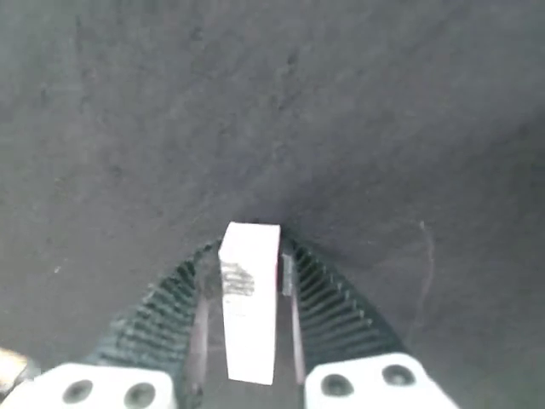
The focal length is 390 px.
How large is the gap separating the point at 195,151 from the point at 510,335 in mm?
118

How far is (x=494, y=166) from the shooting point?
0.097m

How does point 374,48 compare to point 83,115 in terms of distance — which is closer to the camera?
point 374,48

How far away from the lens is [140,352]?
8.4 cm

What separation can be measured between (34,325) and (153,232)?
102 mm

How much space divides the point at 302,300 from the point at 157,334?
0.037 metres

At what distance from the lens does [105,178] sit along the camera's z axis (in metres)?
0.123

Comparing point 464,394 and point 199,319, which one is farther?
point 464,394

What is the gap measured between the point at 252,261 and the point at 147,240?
0.043m

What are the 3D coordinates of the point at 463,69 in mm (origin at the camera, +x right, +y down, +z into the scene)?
(44, -29, 87)

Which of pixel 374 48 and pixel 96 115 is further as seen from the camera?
pixel 96 115

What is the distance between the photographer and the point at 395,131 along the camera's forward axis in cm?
9.6

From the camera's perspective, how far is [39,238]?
0.473 ft

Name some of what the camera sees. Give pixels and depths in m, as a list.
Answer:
- small white block (249, 297): 0.122 m

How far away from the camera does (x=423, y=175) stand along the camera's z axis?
10.2 cm

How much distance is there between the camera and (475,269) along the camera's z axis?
11.4 cm

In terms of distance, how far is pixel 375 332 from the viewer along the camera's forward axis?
8.9 cm

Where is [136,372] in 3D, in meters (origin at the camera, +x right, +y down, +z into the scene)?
(-0.026, 0.034, 0.076)
